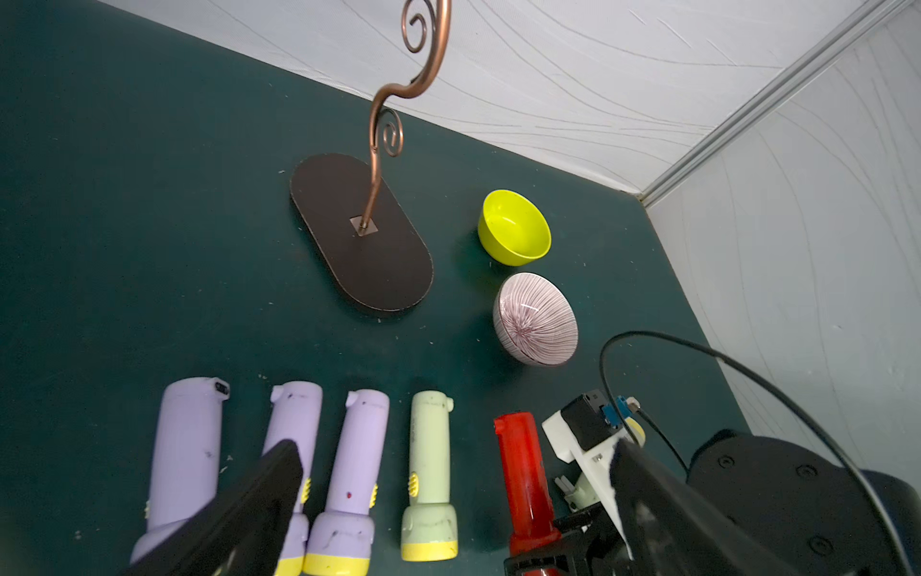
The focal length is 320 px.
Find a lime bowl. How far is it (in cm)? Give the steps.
Location: (513, 229)
Edge pixels: (484, 201), (539, 257)
Size in the image = sqrt((539 - 484)^2 + (257 - 201)^2) = 78 px
Real size: about 11.1 cm
Distance = focal length * real size / size in the image = 320 * 11.1 / 78 = 45.5 cm
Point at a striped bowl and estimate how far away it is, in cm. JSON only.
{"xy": [532, 310], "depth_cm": 42.9}
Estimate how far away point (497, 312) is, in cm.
36.3
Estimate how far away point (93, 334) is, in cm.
24.9
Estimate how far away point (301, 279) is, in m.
0.337
